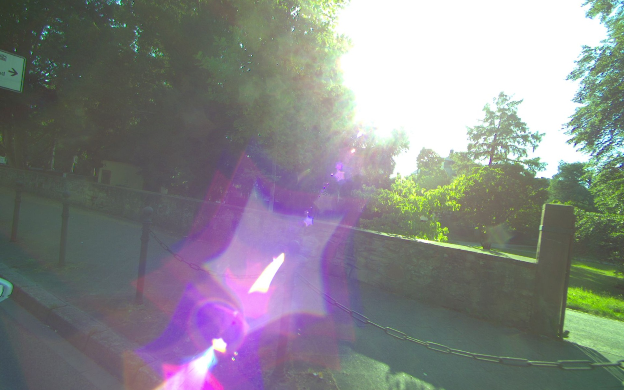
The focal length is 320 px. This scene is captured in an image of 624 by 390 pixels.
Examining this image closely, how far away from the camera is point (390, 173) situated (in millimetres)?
17959

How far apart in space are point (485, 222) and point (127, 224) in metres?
31.1

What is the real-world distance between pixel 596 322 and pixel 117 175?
22.6 meters

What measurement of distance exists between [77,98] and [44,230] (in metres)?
6.79

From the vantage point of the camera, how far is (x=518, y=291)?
13.7 feet

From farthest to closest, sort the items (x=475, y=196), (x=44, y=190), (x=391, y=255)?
(x=475, y=196), (x=44, y=190), (x=391, y=255)

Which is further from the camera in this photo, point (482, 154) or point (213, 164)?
point (482, 154)

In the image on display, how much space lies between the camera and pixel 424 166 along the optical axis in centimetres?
6032

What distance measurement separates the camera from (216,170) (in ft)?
42.3

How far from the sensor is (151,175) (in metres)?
13.2

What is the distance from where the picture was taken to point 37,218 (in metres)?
8.22

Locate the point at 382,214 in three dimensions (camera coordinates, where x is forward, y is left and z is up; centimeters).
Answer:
(813, -175, -28)

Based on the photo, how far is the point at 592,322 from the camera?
9.77 m

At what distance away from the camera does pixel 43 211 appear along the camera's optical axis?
9.51m

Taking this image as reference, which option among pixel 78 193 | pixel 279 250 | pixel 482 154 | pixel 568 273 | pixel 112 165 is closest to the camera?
pixel 568 273

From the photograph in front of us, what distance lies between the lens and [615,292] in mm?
18252

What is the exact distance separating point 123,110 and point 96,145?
1.81 metres

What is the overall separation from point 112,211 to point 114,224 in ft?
5.65

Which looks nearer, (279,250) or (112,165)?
(279,250)

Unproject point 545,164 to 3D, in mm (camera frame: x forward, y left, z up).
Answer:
(51044, -36958, 6039)

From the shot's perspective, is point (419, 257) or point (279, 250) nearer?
point (419, 257)

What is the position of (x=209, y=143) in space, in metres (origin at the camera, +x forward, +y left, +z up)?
(12.69, 4.13, 2.29)

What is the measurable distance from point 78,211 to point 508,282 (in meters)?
11.7
